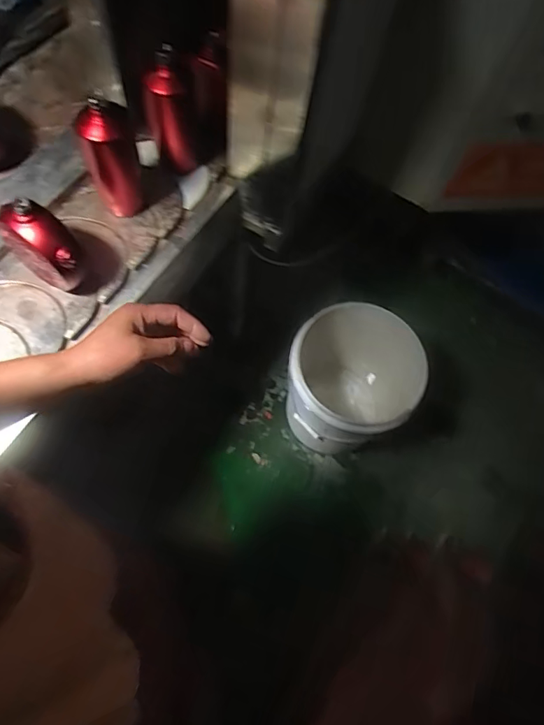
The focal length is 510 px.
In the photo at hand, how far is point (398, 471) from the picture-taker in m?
1.42

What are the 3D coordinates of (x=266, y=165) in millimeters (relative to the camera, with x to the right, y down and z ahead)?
(-10, -319, 818)

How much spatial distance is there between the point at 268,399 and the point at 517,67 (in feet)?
3.12

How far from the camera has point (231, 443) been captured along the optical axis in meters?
1.41

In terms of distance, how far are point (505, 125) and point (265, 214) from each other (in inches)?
16.58

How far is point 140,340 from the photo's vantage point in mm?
472

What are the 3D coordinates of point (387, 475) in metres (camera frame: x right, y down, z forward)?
(0.319, 0.314, 1.406)

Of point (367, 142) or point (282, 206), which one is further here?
point (367, 142)

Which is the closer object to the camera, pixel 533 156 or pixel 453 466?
pixel 533 156

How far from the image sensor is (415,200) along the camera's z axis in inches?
40.30

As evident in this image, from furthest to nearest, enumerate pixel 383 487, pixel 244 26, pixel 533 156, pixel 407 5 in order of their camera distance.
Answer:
pixel 383 487 > pixel 533 156 > pixel 244 26 > pixel 407 5

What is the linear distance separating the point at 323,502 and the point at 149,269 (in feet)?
2.60

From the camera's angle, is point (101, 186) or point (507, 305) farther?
point (507, 305)

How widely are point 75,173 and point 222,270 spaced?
1.651ft

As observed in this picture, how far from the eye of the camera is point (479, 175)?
3.056ft

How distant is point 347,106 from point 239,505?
38.59 inches

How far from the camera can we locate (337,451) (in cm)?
140.5

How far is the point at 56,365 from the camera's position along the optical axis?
1.499 ft

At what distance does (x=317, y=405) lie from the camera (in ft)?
3.60

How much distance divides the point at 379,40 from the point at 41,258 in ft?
2.00

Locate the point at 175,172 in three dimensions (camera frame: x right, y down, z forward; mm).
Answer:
(-167, -332, 882)

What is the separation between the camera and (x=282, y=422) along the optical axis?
140.6 centimetres

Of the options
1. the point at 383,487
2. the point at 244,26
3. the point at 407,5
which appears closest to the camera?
the point at 407,5
